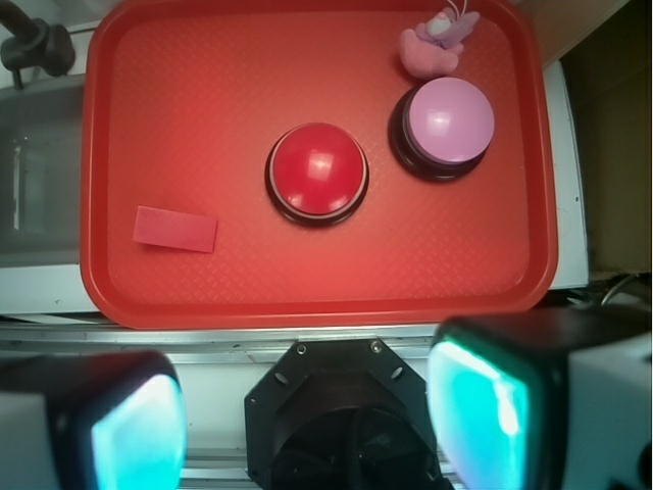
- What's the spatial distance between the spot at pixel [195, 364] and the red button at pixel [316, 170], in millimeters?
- 189 mm
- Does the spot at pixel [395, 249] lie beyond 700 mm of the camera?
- nope
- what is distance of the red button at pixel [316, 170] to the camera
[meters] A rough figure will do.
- 0.26 m
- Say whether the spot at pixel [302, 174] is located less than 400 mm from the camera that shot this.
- yep
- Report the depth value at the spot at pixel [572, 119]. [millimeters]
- 306 mm
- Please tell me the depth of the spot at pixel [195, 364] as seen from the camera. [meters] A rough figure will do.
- 0.28 m
